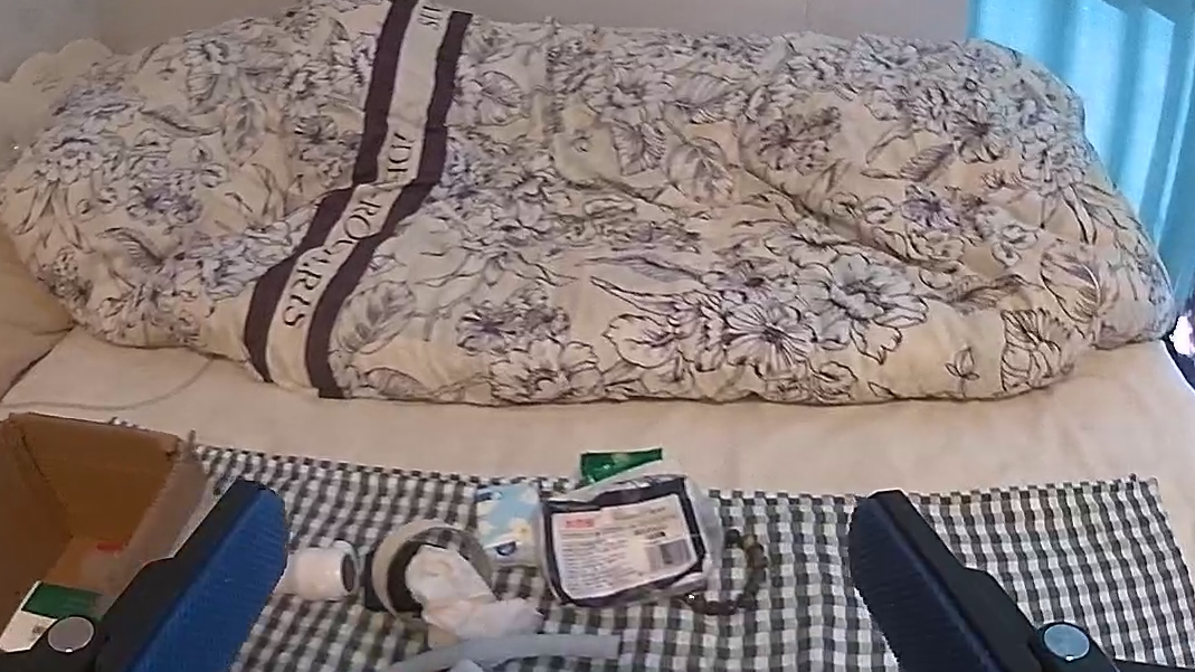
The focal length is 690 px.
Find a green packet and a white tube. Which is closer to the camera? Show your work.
Green packet: pixel (599, 462), depth ≈ 53.4 cm
White tube: pixel (556, 644), depth ≈ 42.3 cm
Depths: 42.3 < 53.4
Closer to the camera: white tube
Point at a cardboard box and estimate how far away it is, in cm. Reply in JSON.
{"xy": [70, 502], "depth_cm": 48.1}
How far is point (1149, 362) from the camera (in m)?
0.57
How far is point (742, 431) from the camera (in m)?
0.61
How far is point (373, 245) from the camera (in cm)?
81.1
